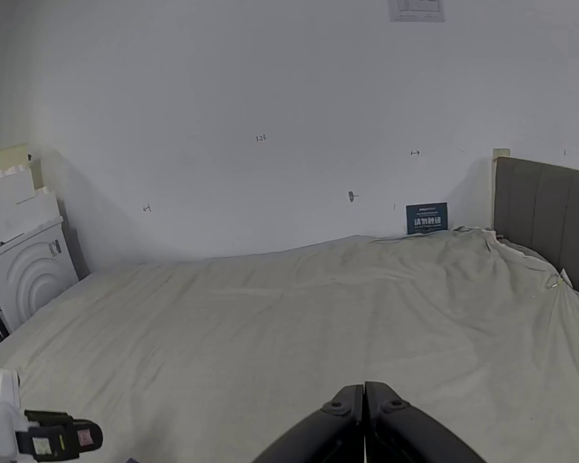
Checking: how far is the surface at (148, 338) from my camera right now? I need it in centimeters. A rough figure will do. 71 centimeters
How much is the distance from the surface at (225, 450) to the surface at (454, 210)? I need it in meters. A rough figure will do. 1.16 meters
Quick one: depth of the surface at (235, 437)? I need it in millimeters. 392 millimeters
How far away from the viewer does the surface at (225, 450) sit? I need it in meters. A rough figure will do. 0.37 meters
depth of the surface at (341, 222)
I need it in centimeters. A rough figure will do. 121 centimeters
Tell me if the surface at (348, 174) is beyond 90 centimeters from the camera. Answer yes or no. Yes
